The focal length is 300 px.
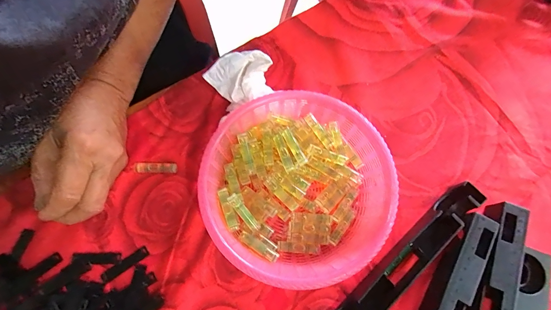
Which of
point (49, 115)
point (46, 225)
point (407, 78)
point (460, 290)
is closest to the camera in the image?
point (49, 115)

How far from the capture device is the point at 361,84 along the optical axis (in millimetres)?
337

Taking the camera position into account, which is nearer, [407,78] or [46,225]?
[46,225]

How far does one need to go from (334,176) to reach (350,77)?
4.83 inches

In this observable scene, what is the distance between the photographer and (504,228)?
0.273m

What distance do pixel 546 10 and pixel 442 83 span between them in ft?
0.570

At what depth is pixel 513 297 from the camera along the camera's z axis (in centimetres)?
25.5

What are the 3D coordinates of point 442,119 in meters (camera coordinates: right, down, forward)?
(0.184, -0.040, 0.329)

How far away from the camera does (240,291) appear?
0.280m

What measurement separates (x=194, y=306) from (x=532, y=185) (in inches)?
14.11

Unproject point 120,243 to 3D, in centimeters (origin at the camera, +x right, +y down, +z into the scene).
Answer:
(-14.9, 8.5, 28.7)

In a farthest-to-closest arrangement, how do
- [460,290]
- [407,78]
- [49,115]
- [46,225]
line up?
[407,78] > [46,225] > [460,290] > [49,115]

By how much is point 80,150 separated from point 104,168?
0.025 metres

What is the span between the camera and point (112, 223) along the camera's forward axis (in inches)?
11.48

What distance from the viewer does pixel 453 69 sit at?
1.144 ft

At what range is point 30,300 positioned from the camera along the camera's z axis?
0.268 metres

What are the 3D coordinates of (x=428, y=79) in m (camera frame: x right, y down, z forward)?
(0.176, -0.087, 0.343)

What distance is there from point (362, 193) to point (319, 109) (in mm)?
96

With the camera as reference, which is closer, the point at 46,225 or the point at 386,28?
the point at 46,225

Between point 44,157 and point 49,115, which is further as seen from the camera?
point 44,157

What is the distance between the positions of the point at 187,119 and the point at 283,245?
0.165 metres

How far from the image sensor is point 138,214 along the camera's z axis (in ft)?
0.971

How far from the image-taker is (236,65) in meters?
0.280
